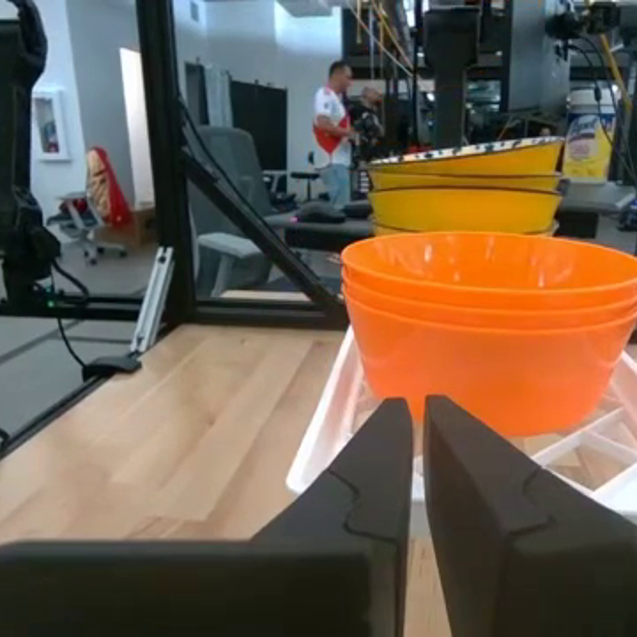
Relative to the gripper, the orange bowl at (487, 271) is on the right.
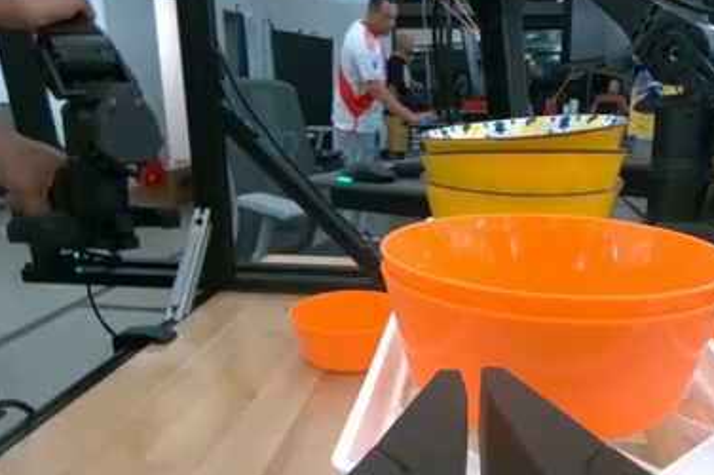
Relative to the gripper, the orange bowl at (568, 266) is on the right.
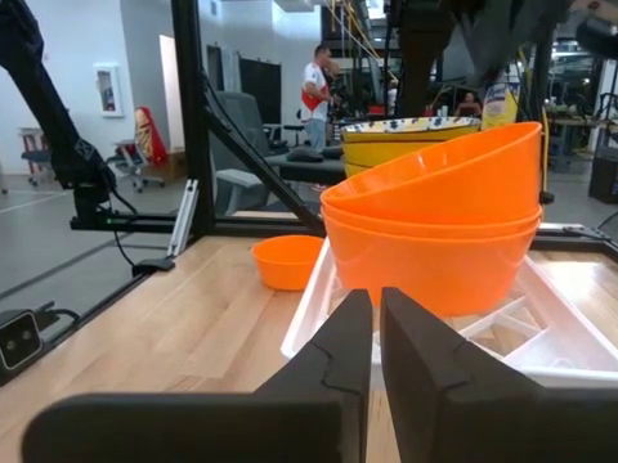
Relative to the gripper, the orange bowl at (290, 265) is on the left.
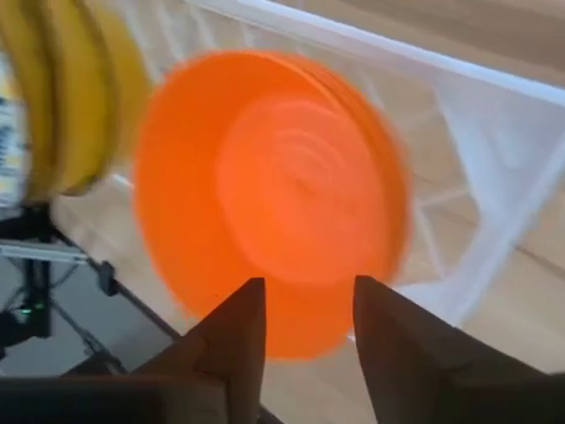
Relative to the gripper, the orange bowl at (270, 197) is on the left.
